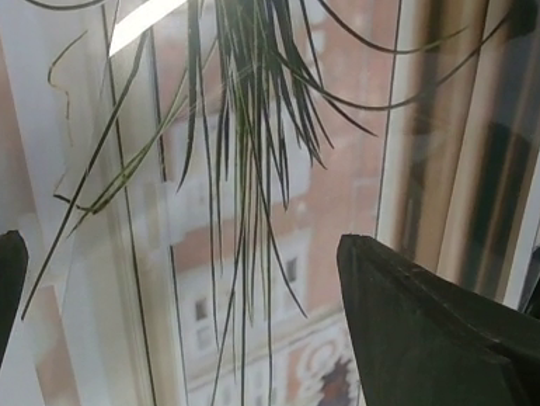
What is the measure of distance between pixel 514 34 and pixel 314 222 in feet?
0.405

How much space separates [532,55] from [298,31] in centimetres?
14.1

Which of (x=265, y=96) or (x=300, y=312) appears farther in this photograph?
(x=300, y=312)

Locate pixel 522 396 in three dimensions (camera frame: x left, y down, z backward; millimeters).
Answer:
(-30, 23, -69)

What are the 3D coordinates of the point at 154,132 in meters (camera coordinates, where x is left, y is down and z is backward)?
(0.036, -0.022, -0.167)

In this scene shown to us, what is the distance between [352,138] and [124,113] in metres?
0.097

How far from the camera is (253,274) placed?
0.219m

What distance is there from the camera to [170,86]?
0.163m

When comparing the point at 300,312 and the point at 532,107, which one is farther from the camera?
the point at 532,107

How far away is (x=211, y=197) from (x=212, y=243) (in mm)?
19

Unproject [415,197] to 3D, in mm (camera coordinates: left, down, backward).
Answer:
(-66, -3, -260)

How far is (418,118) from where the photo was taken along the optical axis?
23.7 centimetres

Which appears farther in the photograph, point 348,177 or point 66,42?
point 348,177

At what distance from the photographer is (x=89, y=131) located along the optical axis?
0.154 metres

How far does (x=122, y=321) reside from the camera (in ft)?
0.626

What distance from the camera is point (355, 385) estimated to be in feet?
0.983

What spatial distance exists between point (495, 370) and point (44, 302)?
13.9cm

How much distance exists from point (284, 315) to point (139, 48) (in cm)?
13.5

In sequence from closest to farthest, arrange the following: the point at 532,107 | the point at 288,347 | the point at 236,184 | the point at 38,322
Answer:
the point at 38,322, the point at 236,184, the point at 288,347, the point at 532,107

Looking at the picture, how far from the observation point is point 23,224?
154 millimetres

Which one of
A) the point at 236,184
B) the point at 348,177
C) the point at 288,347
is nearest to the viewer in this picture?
the point at 236,184

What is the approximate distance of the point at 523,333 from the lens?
0.086 meters

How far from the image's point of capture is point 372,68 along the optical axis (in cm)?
20.9
